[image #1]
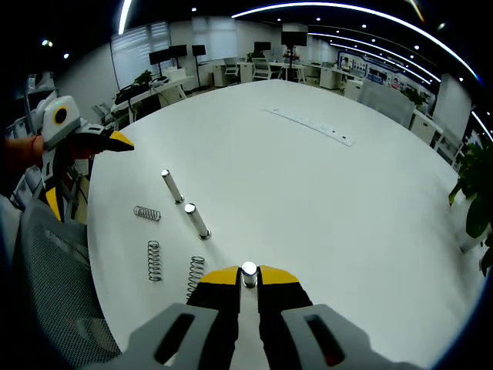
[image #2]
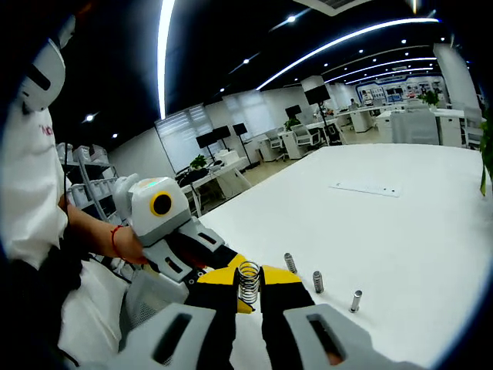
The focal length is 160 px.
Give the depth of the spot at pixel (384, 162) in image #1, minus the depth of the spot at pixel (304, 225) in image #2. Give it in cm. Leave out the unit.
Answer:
-15.3
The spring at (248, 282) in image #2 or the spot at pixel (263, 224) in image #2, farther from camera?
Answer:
spot at pixel (263, 224) in image #2
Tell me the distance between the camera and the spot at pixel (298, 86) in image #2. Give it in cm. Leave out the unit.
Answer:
577.4
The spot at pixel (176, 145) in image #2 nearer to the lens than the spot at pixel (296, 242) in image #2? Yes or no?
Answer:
no
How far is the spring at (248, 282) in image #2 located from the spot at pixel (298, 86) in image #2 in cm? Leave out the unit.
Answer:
759.7
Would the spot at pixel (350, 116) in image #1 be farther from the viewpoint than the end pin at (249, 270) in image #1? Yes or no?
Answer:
yes
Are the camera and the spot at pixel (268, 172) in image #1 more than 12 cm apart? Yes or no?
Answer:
yes
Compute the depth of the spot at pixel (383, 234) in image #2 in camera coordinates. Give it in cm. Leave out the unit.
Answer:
26.8
